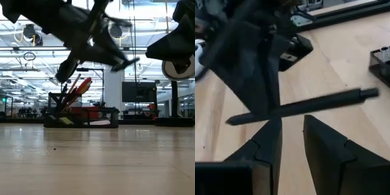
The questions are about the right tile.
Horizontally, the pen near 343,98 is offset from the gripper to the right.
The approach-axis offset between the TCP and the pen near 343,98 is 0.012 meters.
